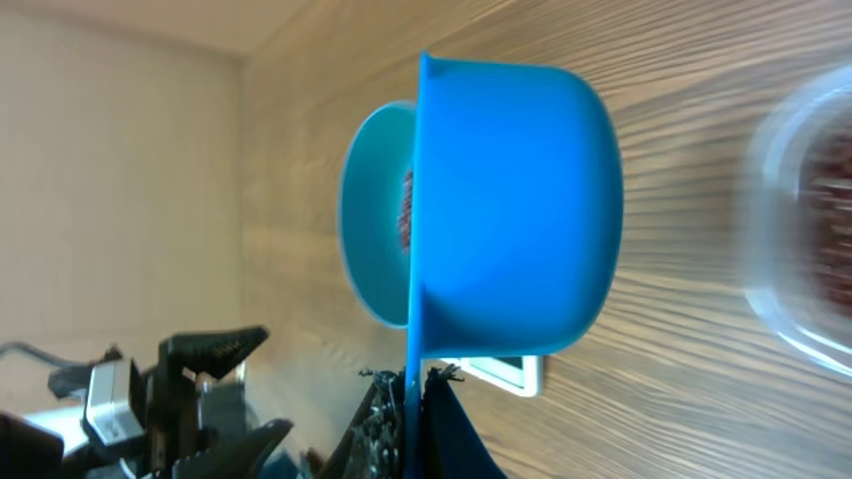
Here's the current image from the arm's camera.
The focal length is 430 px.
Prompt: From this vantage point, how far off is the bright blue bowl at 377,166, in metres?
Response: The camera is 0.386 metres from the bright blue bowl at 377,166.

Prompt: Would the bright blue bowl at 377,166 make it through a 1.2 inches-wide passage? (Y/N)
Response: N.

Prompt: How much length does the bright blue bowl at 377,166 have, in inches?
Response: It's about 6.4 inches long.

